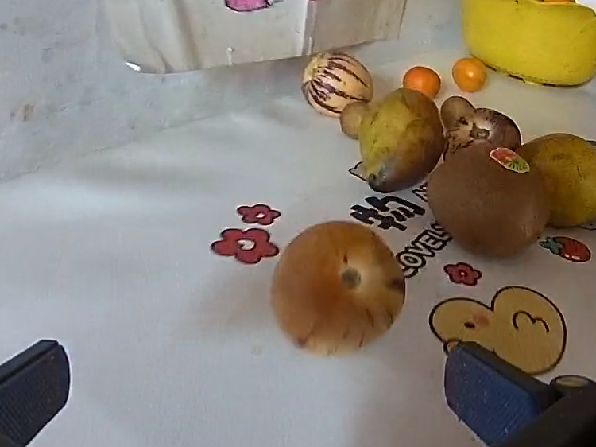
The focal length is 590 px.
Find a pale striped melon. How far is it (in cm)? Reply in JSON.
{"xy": [337, 80], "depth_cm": 41.9}
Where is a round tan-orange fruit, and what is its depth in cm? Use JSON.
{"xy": [337, 289], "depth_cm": 20.0}
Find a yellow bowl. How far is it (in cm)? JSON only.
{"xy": [558, 44], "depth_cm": 53.2}
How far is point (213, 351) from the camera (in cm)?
21.7
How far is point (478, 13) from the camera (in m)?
0.57
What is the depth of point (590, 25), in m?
0.51
